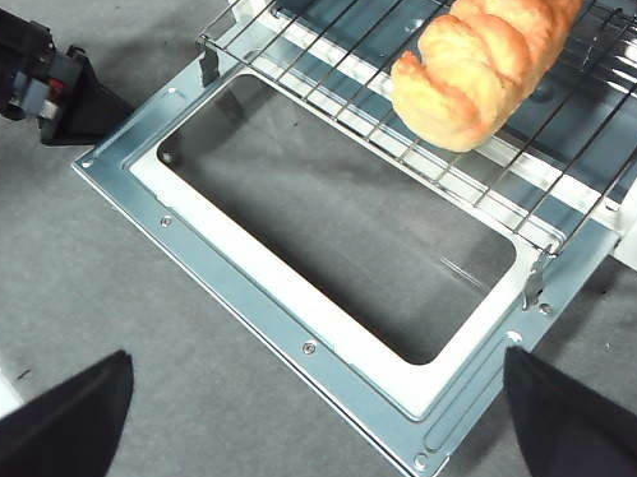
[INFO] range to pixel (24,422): 90mm.
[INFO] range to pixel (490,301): 313mm.
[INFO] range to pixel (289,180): 402mm.
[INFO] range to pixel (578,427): 92mm.
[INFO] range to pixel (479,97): 256mm.
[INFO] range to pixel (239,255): 344mm.
